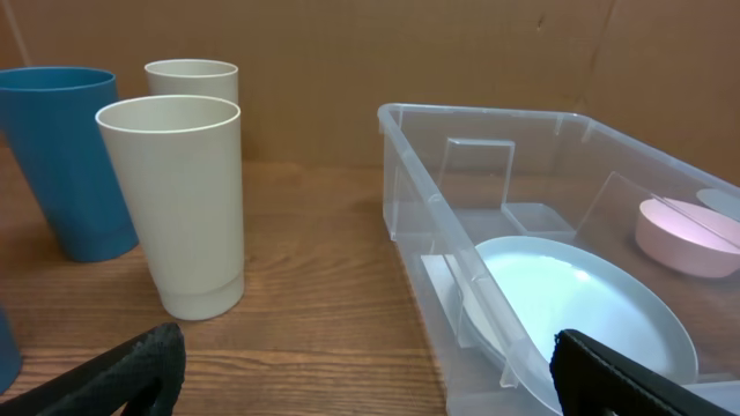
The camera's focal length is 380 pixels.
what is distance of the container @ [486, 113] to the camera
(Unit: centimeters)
45.5 cm.

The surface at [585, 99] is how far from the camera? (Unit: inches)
23.1 in.

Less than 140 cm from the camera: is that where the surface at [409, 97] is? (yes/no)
Yes.

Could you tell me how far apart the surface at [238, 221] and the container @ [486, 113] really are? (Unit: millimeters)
317 mm.

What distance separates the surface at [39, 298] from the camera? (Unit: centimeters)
31.7 cm.

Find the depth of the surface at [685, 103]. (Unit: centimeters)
60.0 cm.

